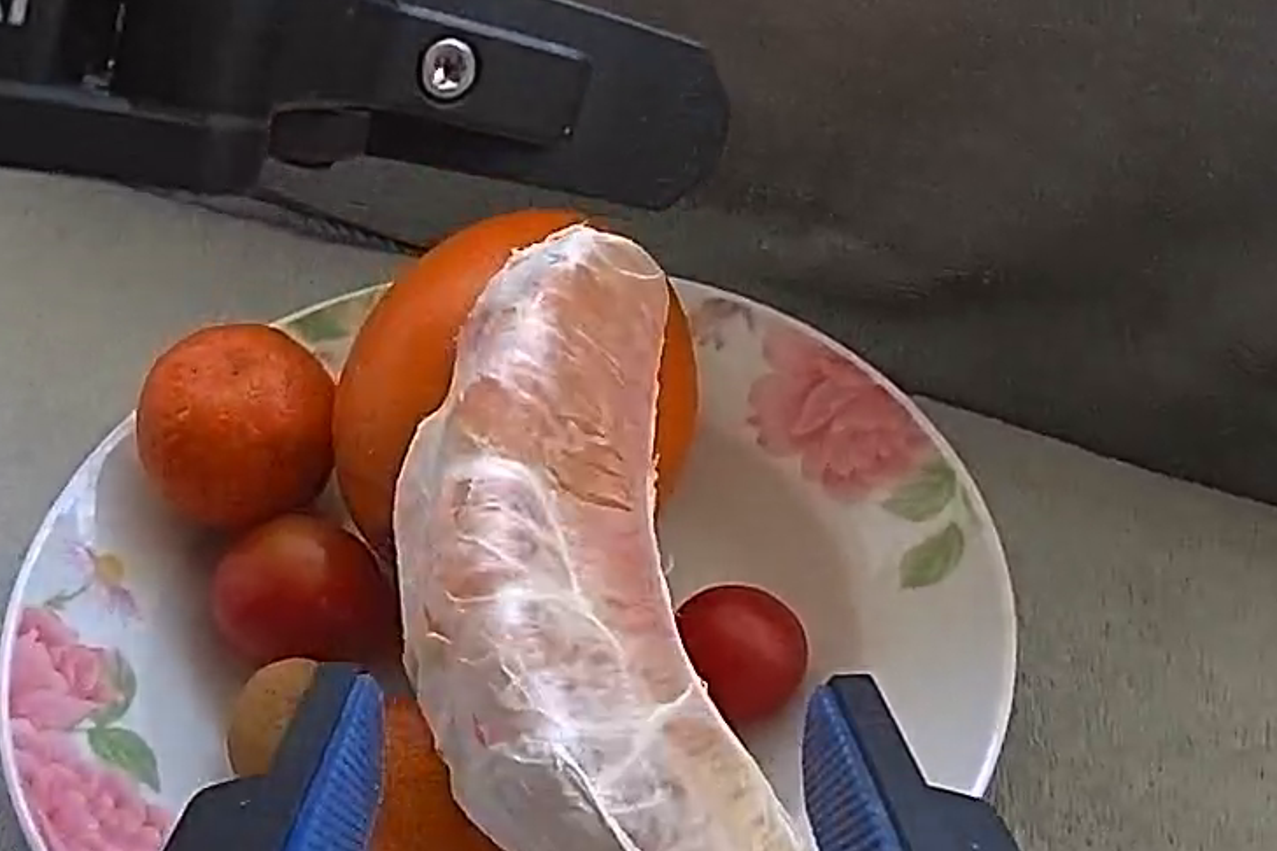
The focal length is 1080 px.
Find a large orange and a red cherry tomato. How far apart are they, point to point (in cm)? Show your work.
Large orange: pixel (396, 372), depth ≈ 18.6 cm
Red cherry tomato: pixel (747, 641), depth ≈ 17.8 cm
Gap in the image plane ≈ 7.5 cm
Depth gap = 18.6 - 17.8 = 0.8 cm
Total distance = sqrt(gap in the image plane^2 + depth gap^2) = sqrt(7.5^2 + 0.8^2) = 7.5 cm
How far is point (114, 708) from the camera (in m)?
0.17
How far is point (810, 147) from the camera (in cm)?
23.5
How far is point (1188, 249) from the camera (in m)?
0.20
